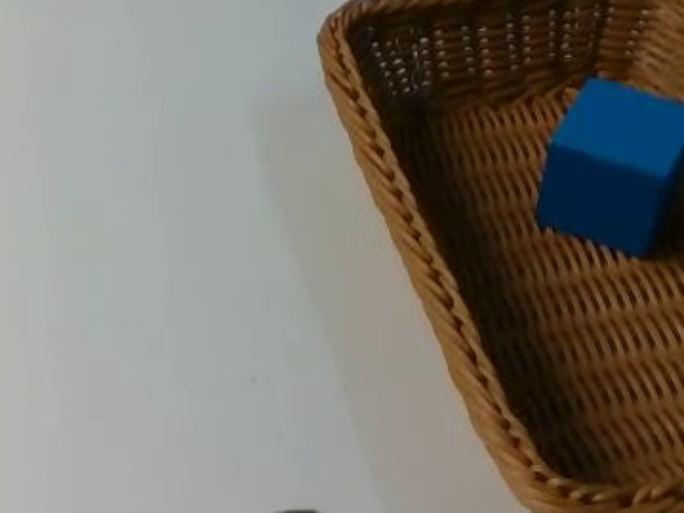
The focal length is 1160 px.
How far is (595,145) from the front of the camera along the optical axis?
1.659ft

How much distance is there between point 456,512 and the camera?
456mm

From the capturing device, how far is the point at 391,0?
0.572 m

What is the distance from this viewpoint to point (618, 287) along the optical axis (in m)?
0.523

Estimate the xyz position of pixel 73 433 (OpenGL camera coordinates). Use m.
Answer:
(-0.111, -0.073, -0.480)

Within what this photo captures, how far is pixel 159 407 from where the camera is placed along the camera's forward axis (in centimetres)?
48.9

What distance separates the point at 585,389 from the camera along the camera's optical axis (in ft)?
1.589

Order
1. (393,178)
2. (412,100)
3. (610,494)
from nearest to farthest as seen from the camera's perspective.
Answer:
(610,494), (393,178), (412,100)

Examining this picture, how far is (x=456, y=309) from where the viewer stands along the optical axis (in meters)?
0.441

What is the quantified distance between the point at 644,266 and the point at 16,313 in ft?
0.931

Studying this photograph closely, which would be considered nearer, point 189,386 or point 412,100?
point 189,386

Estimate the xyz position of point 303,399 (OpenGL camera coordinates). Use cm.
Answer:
(-1.6, -6.0, -49.1)

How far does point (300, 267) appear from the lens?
54.3 cm

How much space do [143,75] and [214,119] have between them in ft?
0.184

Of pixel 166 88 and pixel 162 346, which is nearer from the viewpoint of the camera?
pixel 162 346

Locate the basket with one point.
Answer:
[623, 256]

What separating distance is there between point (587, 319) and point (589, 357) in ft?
0.068

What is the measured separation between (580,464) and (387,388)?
0.279 feet

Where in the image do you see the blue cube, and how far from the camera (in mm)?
(614,164), 500 mm
